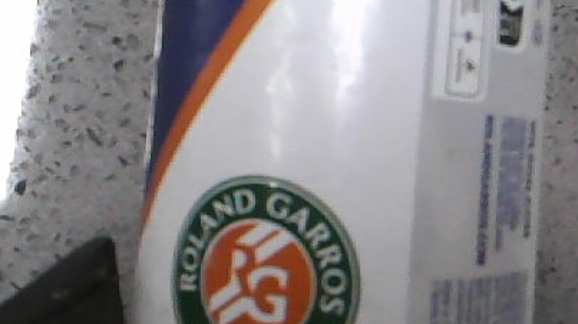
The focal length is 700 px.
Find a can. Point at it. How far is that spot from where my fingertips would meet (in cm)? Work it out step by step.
Where the fingertips would meet: pixel (362, 280), depth ≈ 11.7 cm
Can: pixel (334, 273), depth ≈ 8.4 cm
Ahead = object depth - fingertip depth = 8.4 - 11.7 = -3.3 cm
Right of the fingertips ≈ -0.3 cm
Down from the fingertips ≈ -1.0 cm
Distance = sqrt(ahead^2 + right^2 + down^2) = sqrt((-3.3)^2 + (-0.3)^2 + (-1.0)^2) = 3.5 cm
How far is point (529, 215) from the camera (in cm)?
9.9
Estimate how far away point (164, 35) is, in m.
0.094
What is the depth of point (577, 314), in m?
0.179
